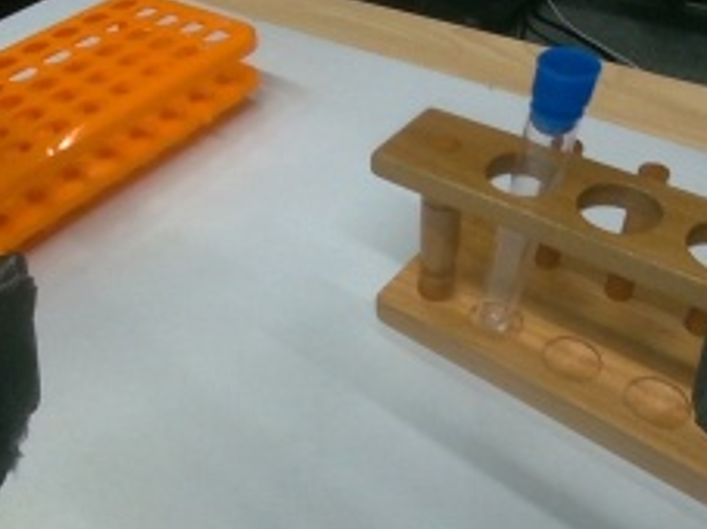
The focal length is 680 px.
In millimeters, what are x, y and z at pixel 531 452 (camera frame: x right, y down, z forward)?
(60, 64, 239)

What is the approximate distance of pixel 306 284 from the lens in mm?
301

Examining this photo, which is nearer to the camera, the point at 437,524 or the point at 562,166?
the point at 562,166

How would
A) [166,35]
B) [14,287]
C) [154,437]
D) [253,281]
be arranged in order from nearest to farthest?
[14,287]
[154,437]
[253,281]
[166,35]

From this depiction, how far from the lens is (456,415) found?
0.251m

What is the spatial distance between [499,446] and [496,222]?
83mm

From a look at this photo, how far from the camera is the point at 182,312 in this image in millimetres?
293

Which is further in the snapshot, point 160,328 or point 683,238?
point 160,328

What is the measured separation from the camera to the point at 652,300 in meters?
0.265

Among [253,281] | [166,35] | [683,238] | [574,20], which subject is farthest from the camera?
[574,20]

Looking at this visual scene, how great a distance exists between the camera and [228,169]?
0.367 m

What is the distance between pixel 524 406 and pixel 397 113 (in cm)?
20.3

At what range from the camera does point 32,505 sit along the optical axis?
0.231m

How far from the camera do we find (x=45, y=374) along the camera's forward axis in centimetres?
27.3

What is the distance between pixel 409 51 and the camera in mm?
490

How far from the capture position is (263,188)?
35.3 cm

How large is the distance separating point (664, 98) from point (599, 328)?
23.3 centimetres

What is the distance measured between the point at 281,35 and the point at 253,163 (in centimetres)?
15.2

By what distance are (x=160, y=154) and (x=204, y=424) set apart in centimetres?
18.6

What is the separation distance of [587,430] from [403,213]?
0.135 meters

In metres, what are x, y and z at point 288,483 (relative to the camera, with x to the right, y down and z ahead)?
(-0.023, 0.075, 0.234)

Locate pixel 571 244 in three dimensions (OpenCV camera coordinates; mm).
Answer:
(60, -6, 195)

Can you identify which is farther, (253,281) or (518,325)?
(253,281)
